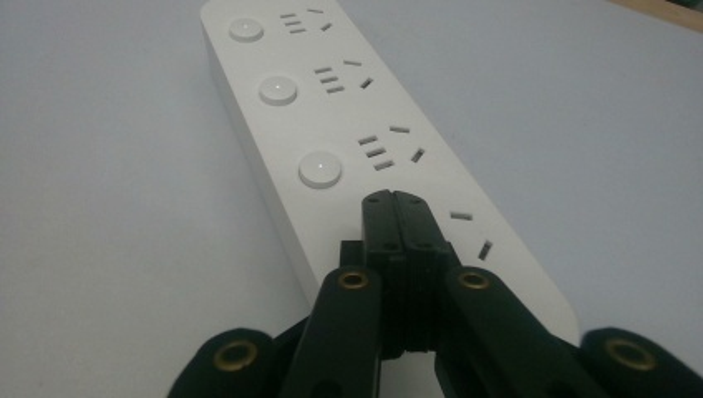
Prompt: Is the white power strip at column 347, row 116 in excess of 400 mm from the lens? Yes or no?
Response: No

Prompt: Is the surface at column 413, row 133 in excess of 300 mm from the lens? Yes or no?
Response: No

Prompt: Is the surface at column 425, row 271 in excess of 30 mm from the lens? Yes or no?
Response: Yes

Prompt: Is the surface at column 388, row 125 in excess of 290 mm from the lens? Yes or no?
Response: No

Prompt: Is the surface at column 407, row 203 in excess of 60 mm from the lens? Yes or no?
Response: Yes

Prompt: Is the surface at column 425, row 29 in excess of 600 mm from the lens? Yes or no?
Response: No

